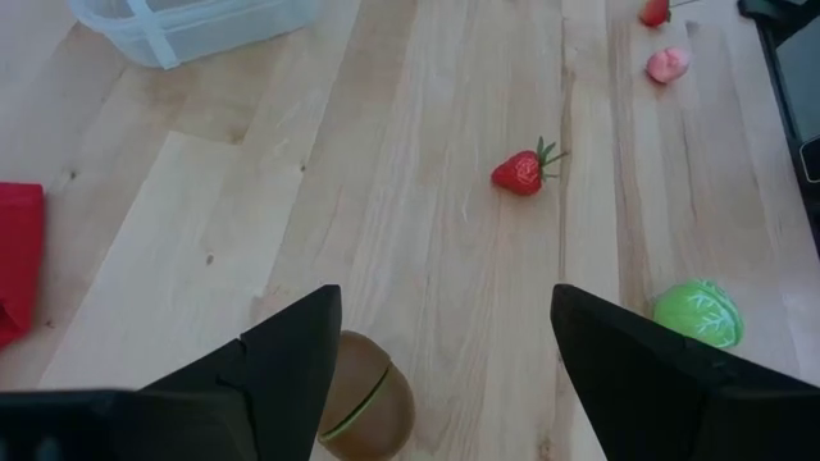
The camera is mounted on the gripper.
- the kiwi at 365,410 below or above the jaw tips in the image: Below.
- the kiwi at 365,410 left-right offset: 0.032 m left.
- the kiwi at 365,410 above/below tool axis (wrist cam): 0.086 m down.
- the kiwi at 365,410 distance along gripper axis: 0.056 m.
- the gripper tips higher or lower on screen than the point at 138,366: Higher.
